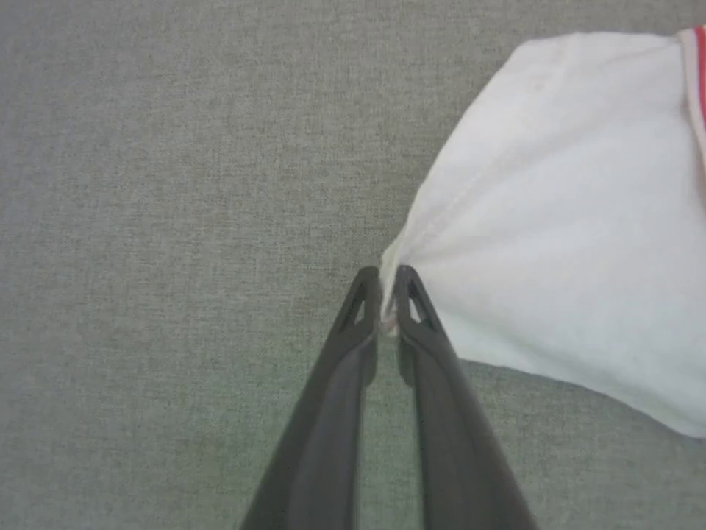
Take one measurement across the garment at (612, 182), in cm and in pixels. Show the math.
Physical size ≈ 13.1 cm
Edges: (612, 34), (612, 396)
Apparent size = 396 - 34 = 362 px
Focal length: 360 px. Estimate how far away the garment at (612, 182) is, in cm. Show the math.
Distance from the camera = focal length * physical size / apparent size = 360 * 13.1 / 362 = 13.0 cm
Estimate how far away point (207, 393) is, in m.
0.130
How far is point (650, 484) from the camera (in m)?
0.111
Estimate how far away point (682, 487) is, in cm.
10.9
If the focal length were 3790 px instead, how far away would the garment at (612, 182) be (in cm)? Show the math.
Distance from the camera = focal length * physical size / apparent size = 3790 * 13.1 / 362 = 137.2 cm
